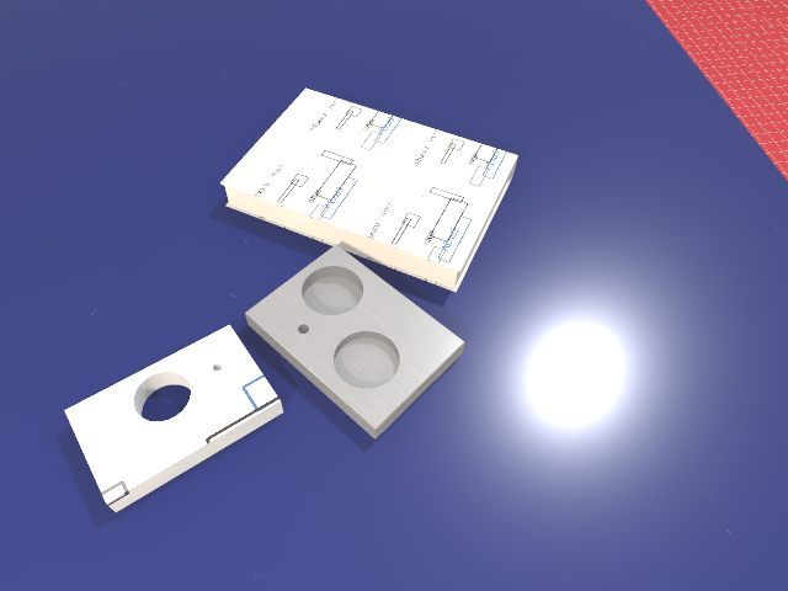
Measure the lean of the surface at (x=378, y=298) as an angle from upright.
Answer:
90°.
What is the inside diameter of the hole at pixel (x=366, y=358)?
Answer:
1.5 inches.
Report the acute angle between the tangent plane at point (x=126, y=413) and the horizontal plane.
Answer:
0°.
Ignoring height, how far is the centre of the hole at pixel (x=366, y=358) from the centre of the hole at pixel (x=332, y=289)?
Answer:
2.1 inches.
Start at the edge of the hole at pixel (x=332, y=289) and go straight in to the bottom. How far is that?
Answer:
0.4 inches.
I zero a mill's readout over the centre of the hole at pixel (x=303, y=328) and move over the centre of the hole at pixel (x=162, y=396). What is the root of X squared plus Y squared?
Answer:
3.4 inches.
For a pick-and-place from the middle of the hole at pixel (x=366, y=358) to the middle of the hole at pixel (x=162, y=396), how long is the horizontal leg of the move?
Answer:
4.5 inches.
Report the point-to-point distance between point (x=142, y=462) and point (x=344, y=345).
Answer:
4.9 inches.
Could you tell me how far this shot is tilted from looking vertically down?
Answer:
36°.
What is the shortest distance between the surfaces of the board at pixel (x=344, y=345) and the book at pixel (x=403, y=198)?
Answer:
0.3 inches.
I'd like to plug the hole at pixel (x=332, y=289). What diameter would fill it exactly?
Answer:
1.5 inches.
